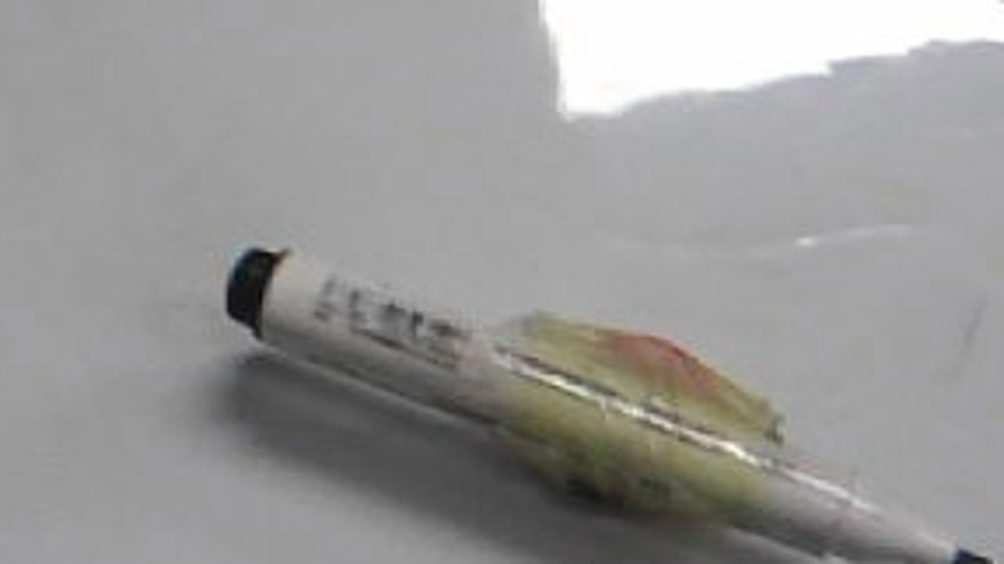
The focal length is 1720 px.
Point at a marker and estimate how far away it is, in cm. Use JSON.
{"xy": [610, 411], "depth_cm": 27.3}
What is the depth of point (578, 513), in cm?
29.5
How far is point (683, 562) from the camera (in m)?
0.293
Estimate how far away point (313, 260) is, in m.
0.284
